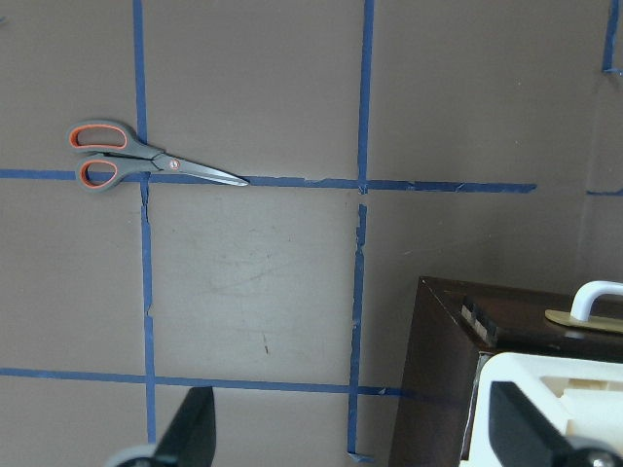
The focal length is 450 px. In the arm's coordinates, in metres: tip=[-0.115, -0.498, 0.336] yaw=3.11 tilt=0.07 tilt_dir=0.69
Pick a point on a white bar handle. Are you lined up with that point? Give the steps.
White bar handle: pixel (594, 289)
Where the gripper would land: (341, 240)
Error right in the image ≈ 0.185 m
Error up in the image ≈ -0.009 m
Image right, in the arm's axes = (cos(yaw), sin(yaw)) = (cos(3.11), sin(3.11)) = (-1.000, 0.032)
Image up, in the arm's axes = (-sin(yaw), cos(yaw)) = (-0.032, -1.000)
Move = error right × image right + error up × image up = 0.185 × (-1.000, 0.032) + (-0.009) × (-0.032, -1.000) = (-0.185, 0.015) m
Target = tip + move = (-0.115, -0.498) + (-0.185, 0.015) = (-0.300, -0.483) m
Distance to move = √((-0.185)² + 0.015²) = 0.186 m
Lined up (within 0.02 m)? 0.186 ≥ 0.02, so no
